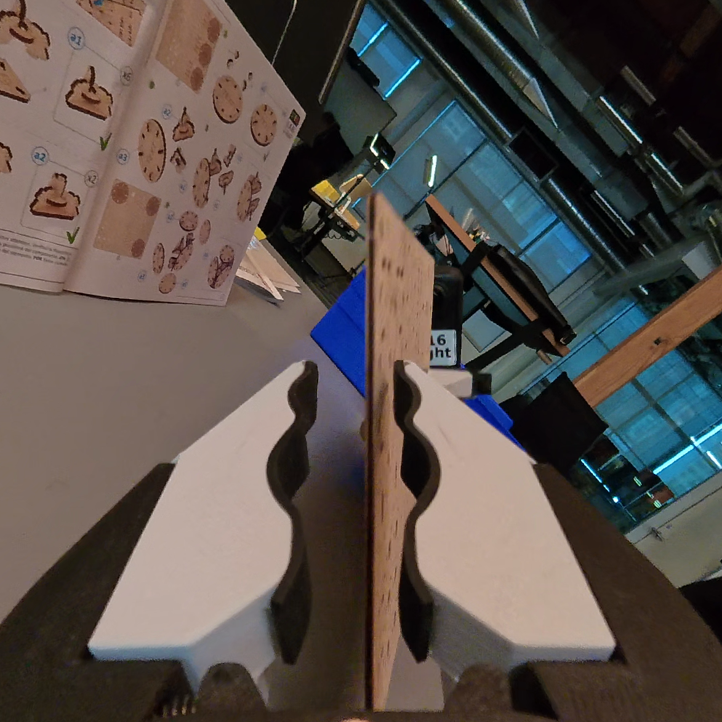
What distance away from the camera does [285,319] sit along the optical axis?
0.575 m

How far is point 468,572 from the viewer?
70 millimetres

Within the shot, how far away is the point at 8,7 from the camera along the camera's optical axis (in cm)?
19.5

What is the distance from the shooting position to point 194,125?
0.302 m

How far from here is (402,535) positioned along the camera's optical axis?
0.646 feet

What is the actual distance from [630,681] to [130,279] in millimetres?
314

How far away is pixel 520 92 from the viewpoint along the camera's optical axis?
17.246 ft

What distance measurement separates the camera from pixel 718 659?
5.8 cm

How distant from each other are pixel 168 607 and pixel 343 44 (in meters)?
0.502

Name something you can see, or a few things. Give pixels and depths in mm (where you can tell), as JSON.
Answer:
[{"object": "thin wooden board", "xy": [388, 341]}, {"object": "blue bin", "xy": [341, 328], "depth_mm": 591}, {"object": "open instruction booklet", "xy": [28, 79], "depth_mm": 210}]

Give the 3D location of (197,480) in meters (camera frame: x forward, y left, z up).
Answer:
(0.088, 0.030, -0.023)

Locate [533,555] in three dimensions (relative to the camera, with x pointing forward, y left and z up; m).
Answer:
(0.073, -0.027, -0.031)

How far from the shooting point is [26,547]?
0.147 m
